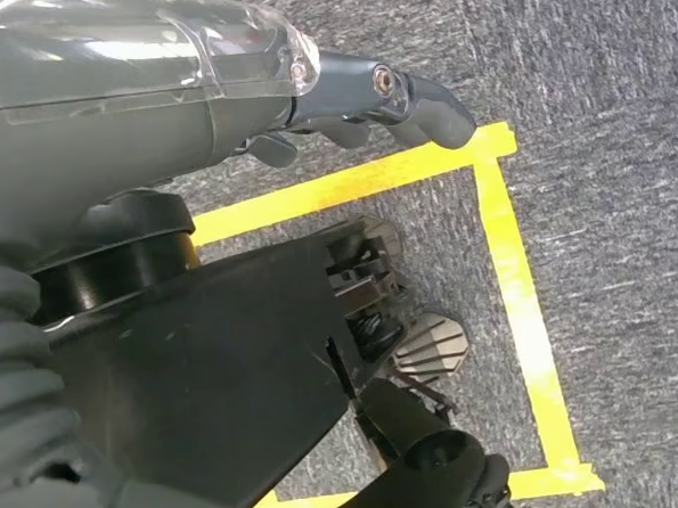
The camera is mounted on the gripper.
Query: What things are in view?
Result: Dark robotic hands or arm parts, a black panel with mechanical parts near its end, yellow tape and grey carpet.
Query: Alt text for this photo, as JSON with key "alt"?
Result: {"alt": "Looking down past dark robot parts at a grey carpet marked with yellow tape"}
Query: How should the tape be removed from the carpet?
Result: Peel slowly from one end.
Query: The floor seen at 523,303 is how far from the camera (millimeters)?
Result: 168 mm
Query: The spot at 544,234 is less than 84 mm from camera, true?
Result: nope
